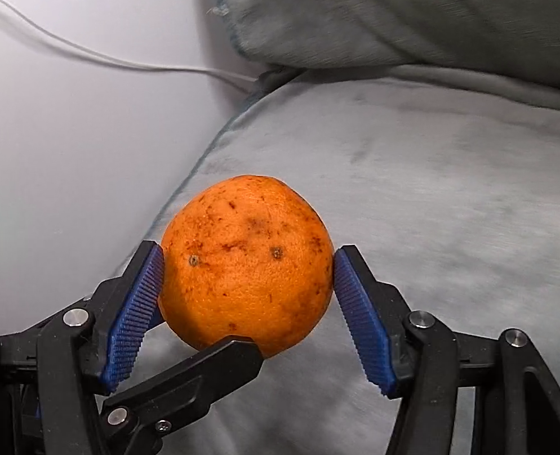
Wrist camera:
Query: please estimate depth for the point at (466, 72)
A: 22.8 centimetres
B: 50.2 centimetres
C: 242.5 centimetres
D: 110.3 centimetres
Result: A
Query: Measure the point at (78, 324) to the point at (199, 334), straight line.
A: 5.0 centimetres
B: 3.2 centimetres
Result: A
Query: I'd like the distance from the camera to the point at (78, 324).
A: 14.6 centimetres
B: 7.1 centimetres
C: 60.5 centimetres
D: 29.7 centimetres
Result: B
